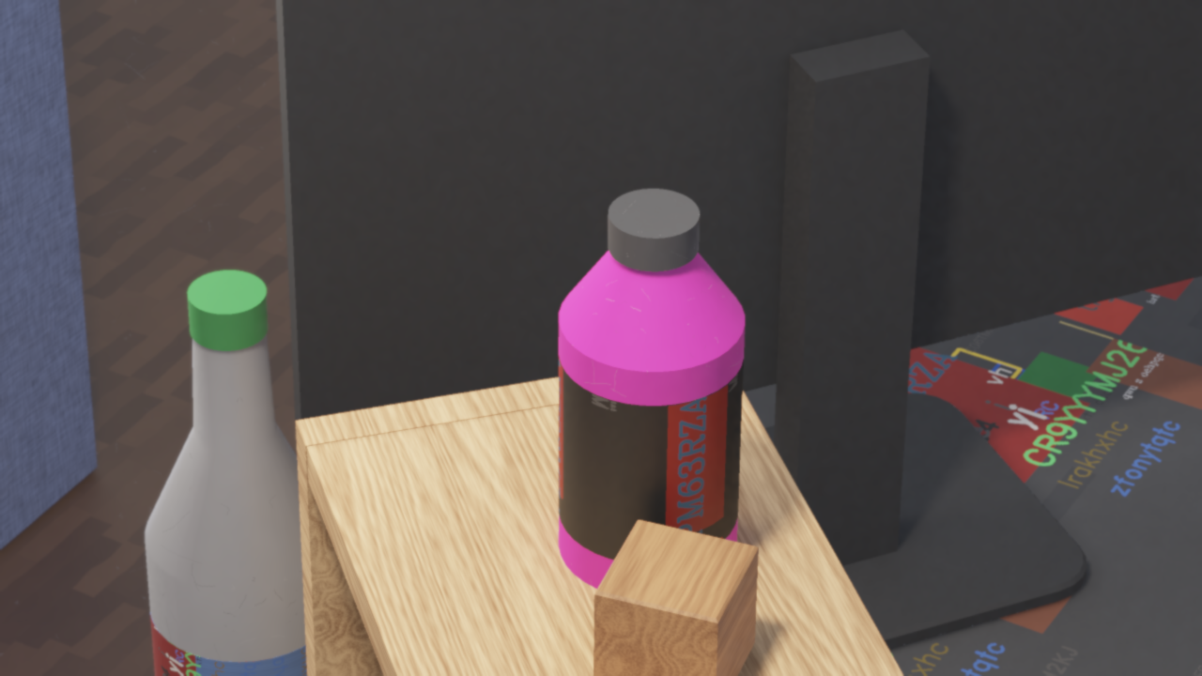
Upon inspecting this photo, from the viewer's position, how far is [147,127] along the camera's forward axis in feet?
12.29

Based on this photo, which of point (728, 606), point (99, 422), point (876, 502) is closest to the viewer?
point (728, 606)

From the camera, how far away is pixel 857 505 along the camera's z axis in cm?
178.0

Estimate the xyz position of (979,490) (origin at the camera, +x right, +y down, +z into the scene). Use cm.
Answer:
(18.3, 7.4, 184.6)

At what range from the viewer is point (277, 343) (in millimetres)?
3443

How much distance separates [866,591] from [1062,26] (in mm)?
279

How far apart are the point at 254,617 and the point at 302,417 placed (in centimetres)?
16.5

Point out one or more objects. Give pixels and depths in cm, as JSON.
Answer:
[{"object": "monitor", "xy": [809, 216], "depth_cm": 167.3}]

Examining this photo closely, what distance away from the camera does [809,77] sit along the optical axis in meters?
1.64

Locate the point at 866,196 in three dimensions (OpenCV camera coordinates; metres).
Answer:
(0.116, -0.062, 1.681)

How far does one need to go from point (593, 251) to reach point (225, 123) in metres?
2.12

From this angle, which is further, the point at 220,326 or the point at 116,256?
the point at 116,256

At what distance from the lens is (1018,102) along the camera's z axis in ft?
5.66

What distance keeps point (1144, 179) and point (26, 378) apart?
5.074ft

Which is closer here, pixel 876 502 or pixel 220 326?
pixel 220 326

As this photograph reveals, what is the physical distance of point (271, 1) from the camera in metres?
3.95

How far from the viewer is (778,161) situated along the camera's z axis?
1684mm

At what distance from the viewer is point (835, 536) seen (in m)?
1.78
